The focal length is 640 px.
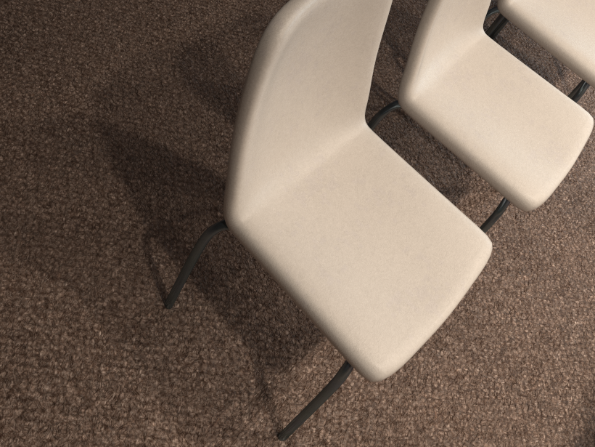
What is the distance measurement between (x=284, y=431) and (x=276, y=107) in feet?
2.47

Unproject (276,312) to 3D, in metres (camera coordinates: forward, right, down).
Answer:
(1.70, -0.06, 0.23)

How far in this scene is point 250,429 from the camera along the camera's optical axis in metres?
1.55

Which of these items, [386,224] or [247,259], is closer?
[386,224]

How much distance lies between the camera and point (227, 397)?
5.14ft

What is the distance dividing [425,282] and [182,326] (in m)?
0.63

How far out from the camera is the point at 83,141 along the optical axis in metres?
1.77

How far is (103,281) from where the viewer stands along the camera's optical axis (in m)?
1.61

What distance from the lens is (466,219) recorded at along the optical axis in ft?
4.65

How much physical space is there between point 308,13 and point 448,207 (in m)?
0.61

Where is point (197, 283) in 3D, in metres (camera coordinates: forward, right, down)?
(1.68, -0.26, 0.15)

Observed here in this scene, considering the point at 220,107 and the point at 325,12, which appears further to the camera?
the point at 220,107

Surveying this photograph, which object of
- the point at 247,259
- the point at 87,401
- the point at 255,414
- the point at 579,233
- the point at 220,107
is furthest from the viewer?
the point at 579,233

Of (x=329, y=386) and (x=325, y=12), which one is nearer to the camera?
(x=325, y=12)

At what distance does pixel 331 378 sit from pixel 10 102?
115 centimetres

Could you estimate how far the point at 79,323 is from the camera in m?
1.54

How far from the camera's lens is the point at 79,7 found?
78.6 inches

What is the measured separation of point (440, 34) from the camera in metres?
1.63

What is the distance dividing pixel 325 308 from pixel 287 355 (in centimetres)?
48

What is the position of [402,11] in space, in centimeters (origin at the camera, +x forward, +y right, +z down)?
(248, 42, -85)

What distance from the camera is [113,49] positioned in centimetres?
196

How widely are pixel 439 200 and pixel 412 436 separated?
62 cm

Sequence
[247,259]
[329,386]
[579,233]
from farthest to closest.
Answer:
1. [579,233]
2. [247,259]
3. [329,386]
